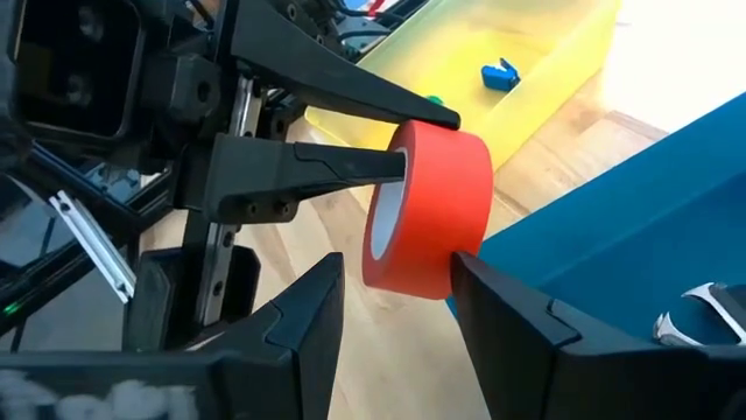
Question: Determine how far the end effector tips are from the roll located at x=428, y=212. (in millimeters)
Answer: Around 18 mm to the roll located at x=428, y=212.

